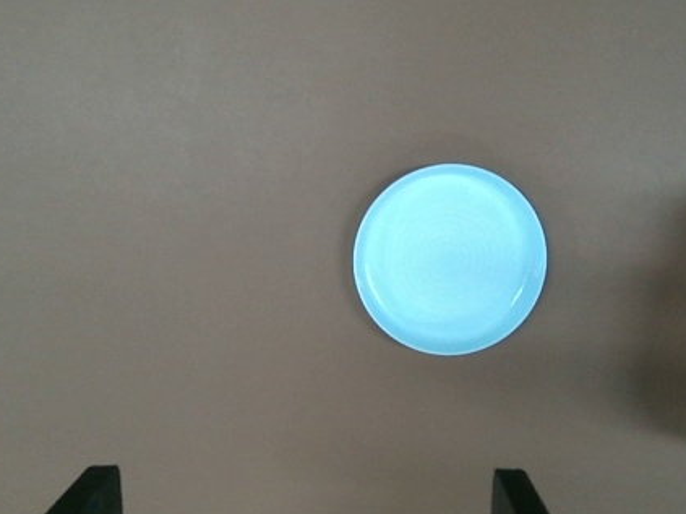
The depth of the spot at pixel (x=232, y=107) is 614 mm.
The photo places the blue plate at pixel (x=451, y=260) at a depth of 619 mm.
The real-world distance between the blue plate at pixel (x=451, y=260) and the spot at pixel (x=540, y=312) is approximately 106 mm.
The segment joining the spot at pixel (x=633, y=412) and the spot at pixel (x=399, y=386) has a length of 242 mm.
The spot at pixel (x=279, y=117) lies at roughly 614 mm from the camera.
